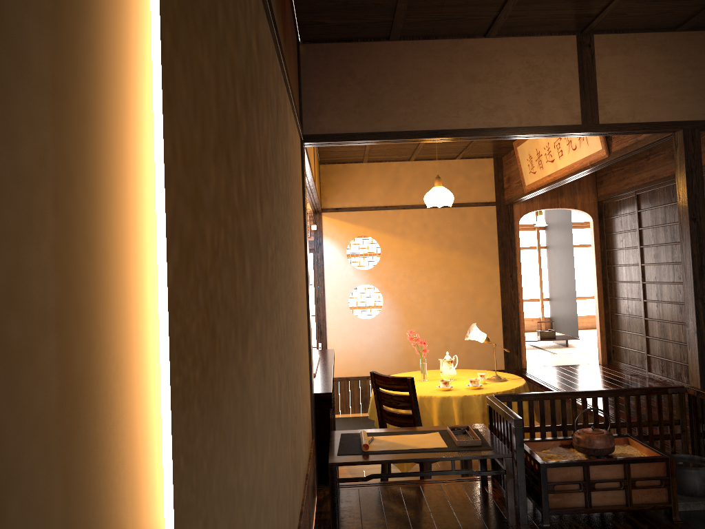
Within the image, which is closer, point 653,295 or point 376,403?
point 376,403

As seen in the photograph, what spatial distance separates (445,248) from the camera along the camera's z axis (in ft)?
24.5

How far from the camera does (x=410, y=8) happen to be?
3.22 m

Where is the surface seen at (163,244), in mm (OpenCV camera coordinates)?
(-1113, -16, 3596)

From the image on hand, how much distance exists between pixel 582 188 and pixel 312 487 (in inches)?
226

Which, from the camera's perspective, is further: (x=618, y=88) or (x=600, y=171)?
(x=600, y=171)

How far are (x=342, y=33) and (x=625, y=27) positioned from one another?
1667 millimetres

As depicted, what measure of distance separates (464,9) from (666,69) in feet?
4.45

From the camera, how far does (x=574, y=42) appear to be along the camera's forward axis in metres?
3.64

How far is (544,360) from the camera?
315 inches

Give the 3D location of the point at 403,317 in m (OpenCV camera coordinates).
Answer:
(0.62, 0.85, 7.42)

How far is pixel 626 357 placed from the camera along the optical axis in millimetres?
7100

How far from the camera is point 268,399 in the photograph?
4.89ft

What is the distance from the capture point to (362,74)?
11.8 ft

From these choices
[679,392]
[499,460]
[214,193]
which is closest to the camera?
[214,193]

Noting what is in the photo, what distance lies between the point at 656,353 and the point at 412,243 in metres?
2.90

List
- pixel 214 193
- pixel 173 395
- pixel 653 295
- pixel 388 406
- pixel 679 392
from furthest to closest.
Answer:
pixel 653 295 > pixel 388 406 > pixel 679 392 > pixel 214 193 > pixel 173 395

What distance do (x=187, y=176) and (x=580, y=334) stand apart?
11.1m

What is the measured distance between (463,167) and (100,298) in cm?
716

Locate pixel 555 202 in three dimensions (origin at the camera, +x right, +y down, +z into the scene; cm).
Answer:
(250, -55, 753)

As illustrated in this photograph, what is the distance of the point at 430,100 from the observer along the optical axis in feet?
11.8

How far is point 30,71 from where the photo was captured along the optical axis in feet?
1.61

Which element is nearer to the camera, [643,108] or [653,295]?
[643,108]
